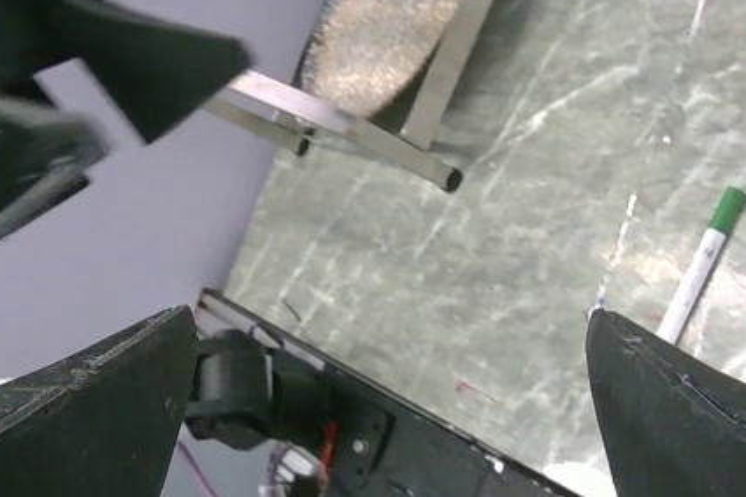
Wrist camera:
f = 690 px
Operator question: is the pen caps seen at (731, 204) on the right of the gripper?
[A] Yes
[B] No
A
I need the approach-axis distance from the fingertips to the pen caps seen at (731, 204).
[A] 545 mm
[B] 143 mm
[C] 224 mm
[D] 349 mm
C
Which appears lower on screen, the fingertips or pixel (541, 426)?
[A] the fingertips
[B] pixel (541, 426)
B
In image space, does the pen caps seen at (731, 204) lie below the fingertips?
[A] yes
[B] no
B
